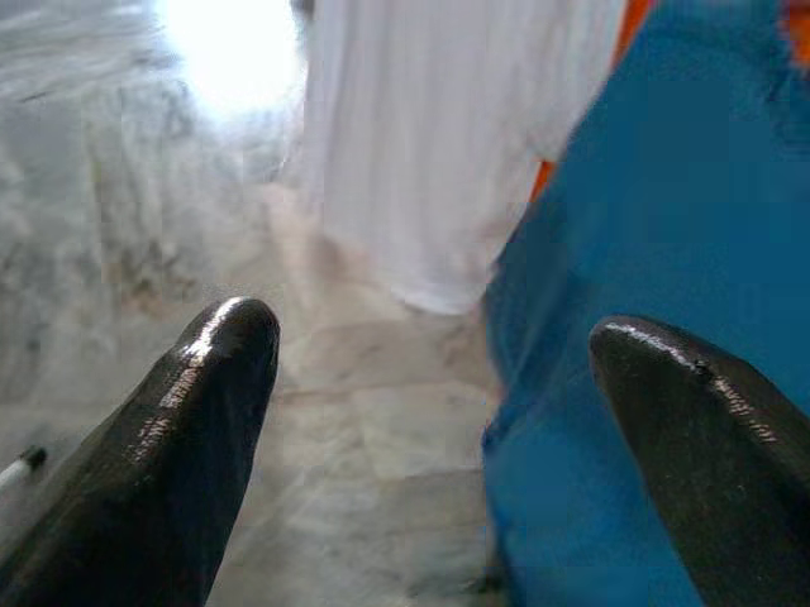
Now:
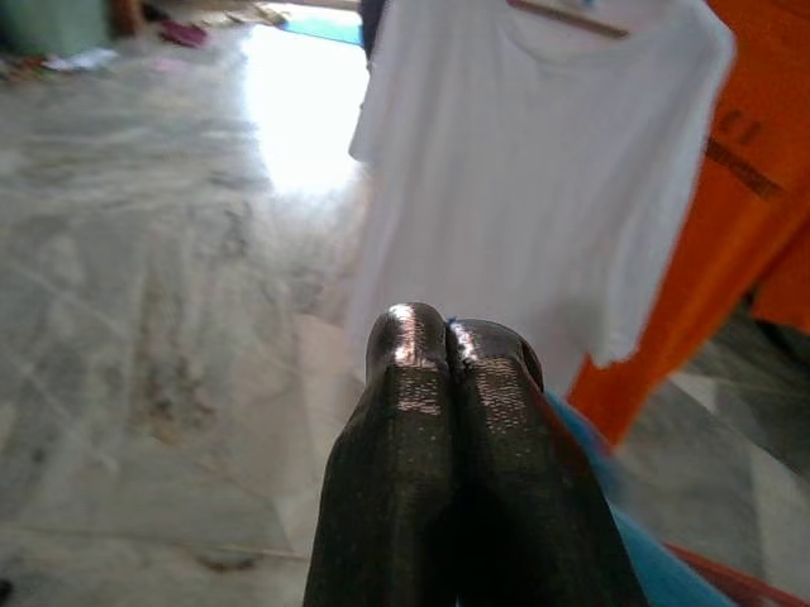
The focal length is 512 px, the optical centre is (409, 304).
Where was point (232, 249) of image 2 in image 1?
[176, 130]
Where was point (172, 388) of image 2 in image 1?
[149, 268]
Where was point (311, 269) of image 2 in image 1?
[264, 141]
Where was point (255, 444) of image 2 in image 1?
hidden
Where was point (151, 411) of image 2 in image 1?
[133, 291]
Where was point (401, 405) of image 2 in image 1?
on the gripper
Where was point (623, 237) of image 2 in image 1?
[575, 22]
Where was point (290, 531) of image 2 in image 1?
[294, 371]
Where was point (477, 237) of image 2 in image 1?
[433, 53]
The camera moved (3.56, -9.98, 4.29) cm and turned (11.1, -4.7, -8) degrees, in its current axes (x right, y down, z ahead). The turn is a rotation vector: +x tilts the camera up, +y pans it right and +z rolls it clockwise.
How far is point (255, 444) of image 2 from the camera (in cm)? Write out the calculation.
Match in image 1: hidden, so can't triangulate
Depth ≈ 89.6 cm
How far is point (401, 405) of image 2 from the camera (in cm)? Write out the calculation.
Match in image 1: it moves with the camera, so can't triangulate
Depth ≈ 6.3 cm
